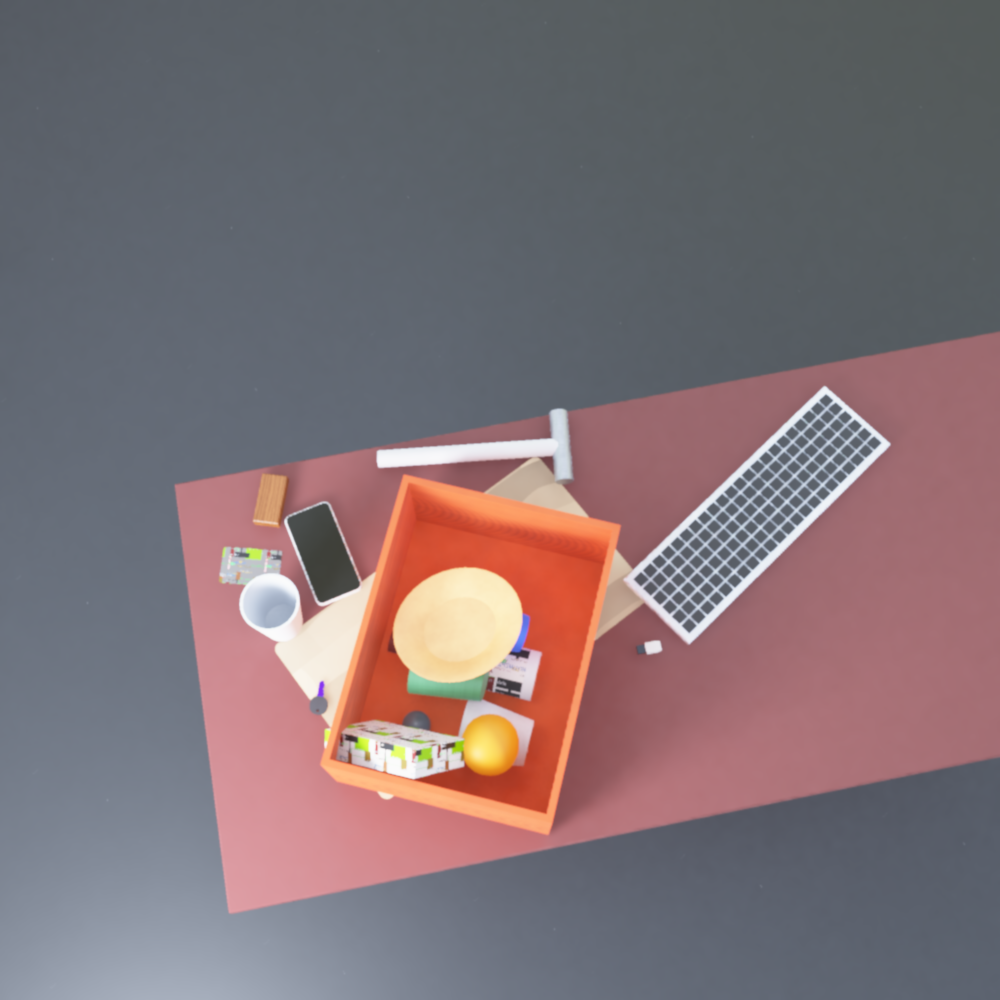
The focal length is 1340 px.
Query: What's the range from the camera to the keyboard at column 755, row 514, in cm? Number only.
Result: 196
Query: I need to know if the hammer at column 495, row 451 is closer than 110 centimetres to the camera.
Result: no
Query: I want to know how far the box at column 399, row 749 is from the camera. (in cm) Number only.
Result: 167
